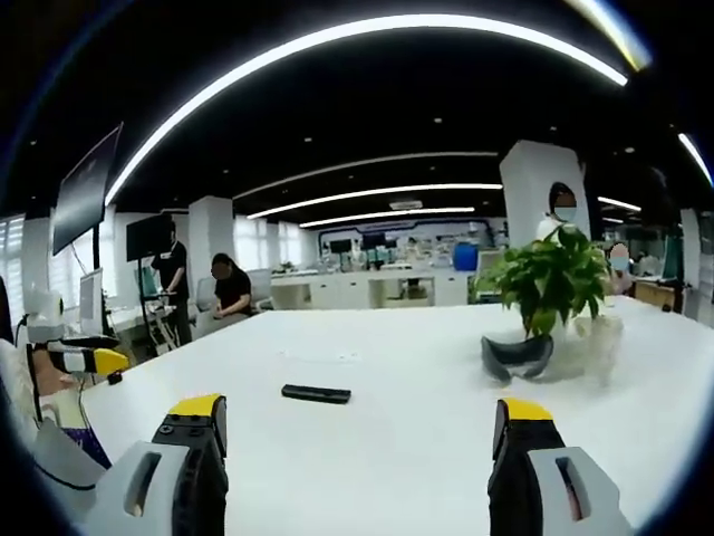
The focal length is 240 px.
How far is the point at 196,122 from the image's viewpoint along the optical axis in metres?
1.54

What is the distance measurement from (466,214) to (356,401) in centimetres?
473.5

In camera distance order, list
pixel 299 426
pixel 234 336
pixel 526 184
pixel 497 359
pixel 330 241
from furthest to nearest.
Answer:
1. pixel 330 241
2. pixel 526 184
3. pixel 234 336
4. pixel 497 359
5. pixel 299 426

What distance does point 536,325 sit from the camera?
41.4cm

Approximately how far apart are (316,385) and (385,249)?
4.18 meters

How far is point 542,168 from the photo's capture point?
5.987 ft

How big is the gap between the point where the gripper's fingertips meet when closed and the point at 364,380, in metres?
0.41

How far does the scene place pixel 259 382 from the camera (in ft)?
1.67

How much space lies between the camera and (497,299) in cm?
224.0

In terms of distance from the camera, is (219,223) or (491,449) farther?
(219,223)

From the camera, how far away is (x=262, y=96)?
4.868ft

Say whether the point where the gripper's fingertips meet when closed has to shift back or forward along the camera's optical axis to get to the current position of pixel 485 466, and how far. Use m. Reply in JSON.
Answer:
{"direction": "forward", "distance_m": 0.086}

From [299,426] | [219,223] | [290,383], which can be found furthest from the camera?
[219,223]

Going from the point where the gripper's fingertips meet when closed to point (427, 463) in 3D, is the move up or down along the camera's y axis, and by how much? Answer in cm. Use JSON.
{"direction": "down", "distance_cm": 18.3}

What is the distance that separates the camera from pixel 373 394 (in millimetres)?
446

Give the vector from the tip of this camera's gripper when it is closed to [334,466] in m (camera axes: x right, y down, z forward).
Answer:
(-0.045, 0.192, 0.132)

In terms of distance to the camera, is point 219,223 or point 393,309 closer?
point 393,309

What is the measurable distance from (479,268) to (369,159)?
6.896 feet

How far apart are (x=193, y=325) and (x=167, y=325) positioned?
1.291 ft

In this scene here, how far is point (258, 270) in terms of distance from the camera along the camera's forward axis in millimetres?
2314

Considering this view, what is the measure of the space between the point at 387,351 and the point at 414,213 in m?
4.25

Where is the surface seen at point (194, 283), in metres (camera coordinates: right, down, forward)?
(-2.829, -0.102, 3.374)

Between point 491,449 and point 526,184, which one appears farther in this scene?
point 526,184

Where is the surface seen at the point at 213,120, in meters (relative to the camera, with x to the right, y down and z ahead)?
(-1.487, -1.738, 1.609)

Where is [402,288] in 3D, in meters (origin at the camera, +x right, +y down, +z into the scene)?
(0.822, -0.004, 4.377)

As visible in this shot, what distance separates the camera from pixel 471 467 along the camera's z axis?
0.22m

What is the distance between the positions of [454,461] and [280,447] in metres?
0.26
